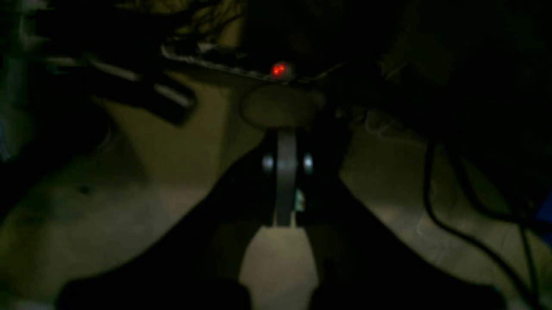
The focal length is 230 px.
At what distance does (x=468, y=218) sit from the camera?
0.764 feet
